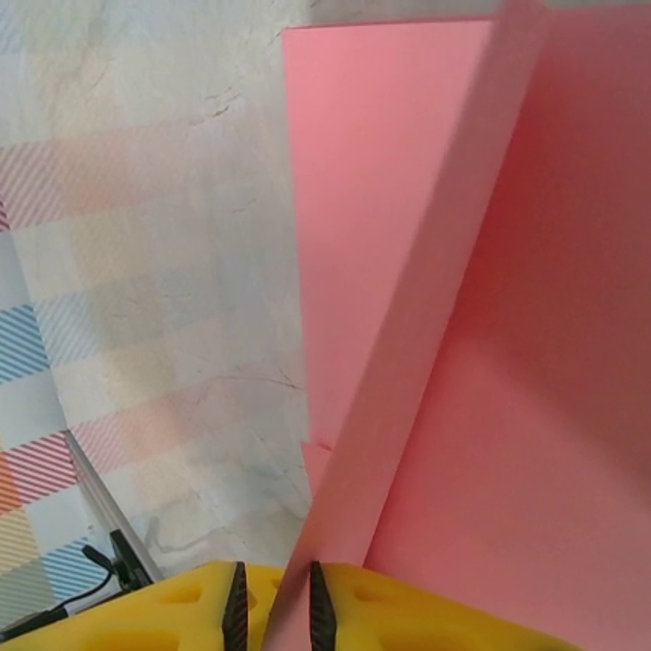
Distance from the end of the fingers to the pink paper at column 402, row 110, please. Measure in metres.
roughly 0.086 m

